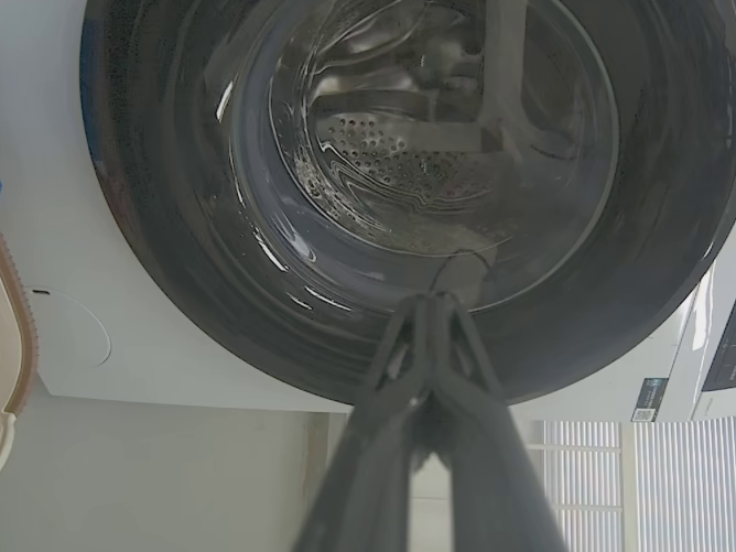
Question: Where along the depth axis is the spot at pixel (422, 49), counting from the camera (meters)? Return JSON.
Answer: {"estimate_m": 0.432}

Question: Depth estimate for the spot at pixel (95, 246), please. (Unit: meters) Return JSON.
Answer: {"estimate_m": 0.543}

Question: Can you measure the spot at pixel (662, 148) to the spot at pixel (162, 152) (meters)? Return JSON.
Answer: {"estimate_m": 0.382}

Question: How far is the spot at pixel (700, 57) from me, looking through this camera (meters)? Return JSON.
Answer: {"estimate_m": 0.337}

Question: What is the distance between the camera and the spot at pixel (576, 149) (meters)? Return JSON.
Answer: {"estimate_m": 0.426}

Question: Looking at this photo, what's the depth of the spot at pixel (662, 148) (meters)? Return JSON.
Answer: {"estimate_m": 0.380}

Question: Depth estimate for the spot at pixel (191, 224), please. (Unit: meters) Return JSON.
Answer: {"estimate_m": 0.471}

Question: the depth at the spot at pixel (162, 152) (meters)? Return JSON.
Answer: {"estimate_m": 0.442}

